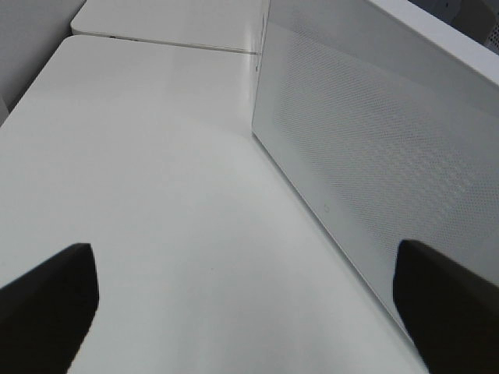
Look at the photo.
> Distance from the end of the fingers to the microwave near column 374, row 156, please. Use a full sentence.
Measured at the fingertips, my distance to the microwave near column 374, row 156 is 9.2 in.
